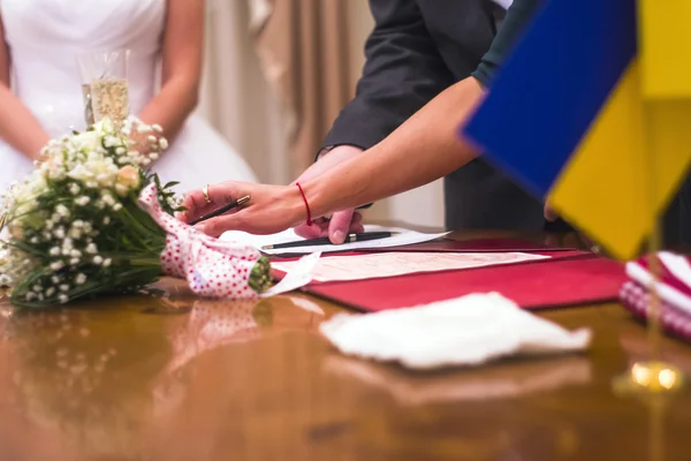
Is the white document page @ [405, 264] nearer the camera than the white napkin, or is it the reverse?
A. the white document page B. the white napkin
B.
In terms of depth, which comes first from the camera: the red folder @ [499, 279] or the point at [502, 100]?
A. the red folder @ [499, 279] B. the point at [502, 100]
B.
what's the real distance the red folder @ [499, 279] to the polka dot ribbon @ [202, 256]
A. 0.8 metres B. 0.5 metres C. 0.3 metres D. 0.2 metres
C.
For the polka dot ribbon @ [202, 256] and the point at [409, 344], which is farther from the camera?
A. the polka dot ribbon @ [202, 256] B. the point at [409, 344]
A.
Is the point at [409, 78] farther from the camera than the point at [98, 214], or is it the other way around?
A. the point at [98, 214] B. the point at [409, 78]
B.
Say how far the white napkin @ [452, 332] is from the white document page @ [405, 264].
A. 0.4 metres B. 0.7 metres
A.
